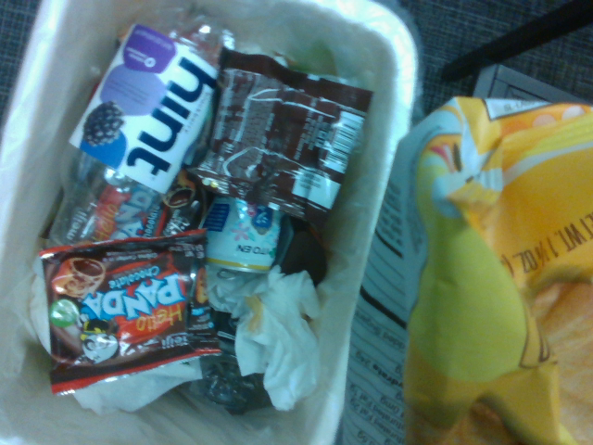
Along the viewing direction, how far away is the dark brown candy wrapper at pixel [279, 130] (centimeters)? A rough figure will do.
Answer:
36
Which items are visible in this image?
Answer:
A bin holding a plastic bottle, snack wrappers and crumpled white tissues is visible, along with a yellow bag beside it.
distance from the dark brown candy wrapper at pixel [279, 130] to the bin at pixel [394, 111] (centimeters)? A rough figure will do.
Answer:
7
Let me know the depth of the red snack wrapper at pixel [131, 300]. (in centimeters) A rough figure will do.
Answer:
34
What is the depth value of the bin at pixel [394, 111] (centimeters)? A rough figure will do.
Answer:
33
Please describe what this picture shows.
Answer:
The picture shows a view from above into a lined bin containing discarded packaging and tissues, with a yellow and orange package at the right.
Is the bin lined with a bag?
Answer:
Yes, it is lined.
